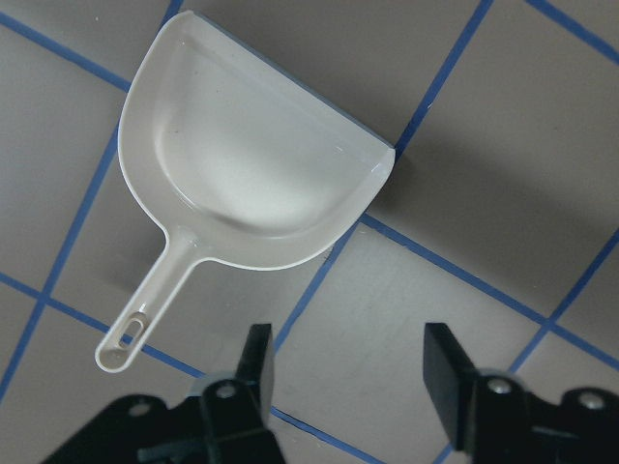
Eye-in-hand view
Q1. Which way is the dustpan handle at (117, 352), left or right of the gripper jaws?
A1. left

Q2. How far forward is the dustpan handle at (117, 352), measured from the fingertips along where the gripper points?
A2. 203 millimeters

